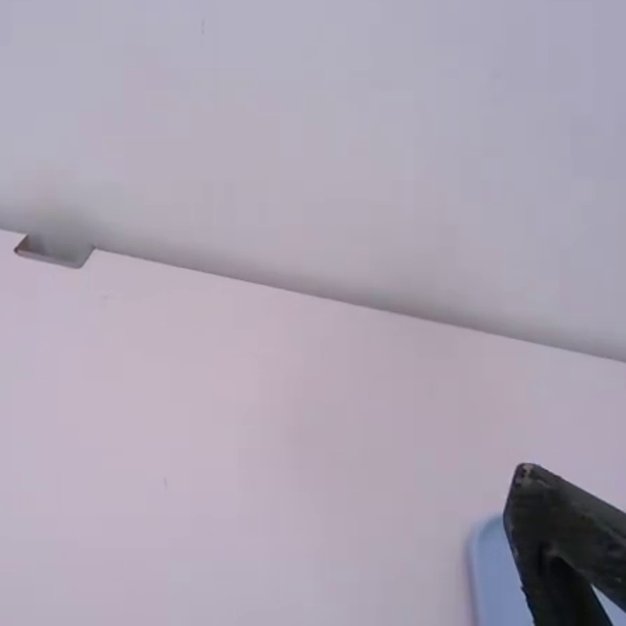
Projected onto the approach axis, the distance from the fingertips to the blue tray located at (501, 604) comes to 13 centimeters.
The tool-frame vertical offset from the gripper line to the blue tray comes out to 21 centimeters down.
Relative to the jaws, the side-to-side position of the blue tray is 14 centimeters right.
